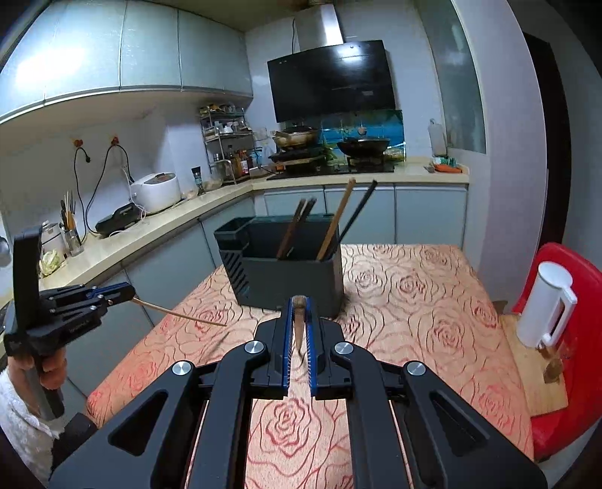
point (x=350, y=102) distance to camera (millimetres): 1277
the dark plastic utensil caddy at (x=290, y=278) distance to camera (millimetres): 372
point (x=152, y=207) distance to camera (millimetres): 1046
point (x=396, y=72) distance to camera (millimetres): 1138
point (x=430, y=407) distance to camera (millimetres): 47
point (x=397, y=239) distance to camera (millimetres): 1139
